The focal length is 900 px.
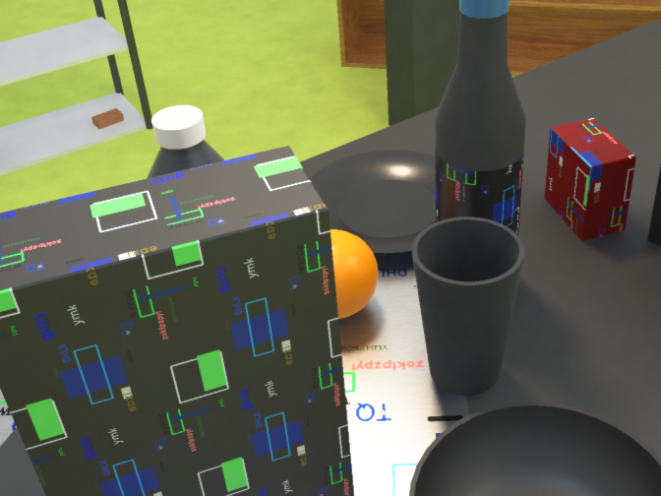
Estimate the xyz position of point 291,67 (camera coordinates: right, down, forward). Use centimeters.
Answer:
(-10.6, -49.4, 245.9)

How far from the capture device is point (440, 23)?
1956 mm

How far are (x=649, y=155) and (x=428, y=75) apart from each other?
1.253m

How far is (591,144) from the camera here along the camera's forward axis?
0.688 metres

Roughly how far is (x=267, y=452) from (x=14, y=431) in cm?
21.7

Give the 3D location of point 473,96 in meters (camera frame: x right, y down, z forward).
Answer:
(0.090, -0.095, 0.561)

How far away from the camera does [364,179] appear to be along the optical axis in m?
0.784

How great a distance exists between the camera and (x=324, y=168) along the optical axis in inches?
30.99

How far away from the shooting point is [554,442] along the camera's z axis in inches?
20.53

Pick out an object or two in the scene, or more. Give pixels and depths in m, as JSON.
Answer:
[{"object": "cup", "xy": [466, 307], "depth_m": 0.524}, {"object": "box", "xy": [588, 178], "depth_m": 0.670}, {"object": "bottle", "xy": [481, 123], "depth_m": 0.565}, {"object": "plate", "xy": [381, 197], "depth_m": 0.764}]

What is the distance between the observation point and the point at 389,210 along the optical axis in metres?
0.748

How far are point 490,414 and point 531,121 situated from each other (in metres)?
0.418

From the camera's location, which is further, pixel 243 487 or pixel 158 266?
pixel 243 487

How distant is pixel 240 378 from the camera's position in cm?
40.8

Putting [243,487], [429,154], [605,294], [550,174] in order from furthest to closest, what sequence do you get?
[429,154] > [550,174] > [605,294] > [243,487]

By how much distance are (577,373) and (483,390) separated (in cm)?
6.7

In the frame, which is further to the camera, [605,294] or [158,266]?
[605,294]

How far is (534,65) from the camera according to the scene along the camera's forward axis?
2.343 meters
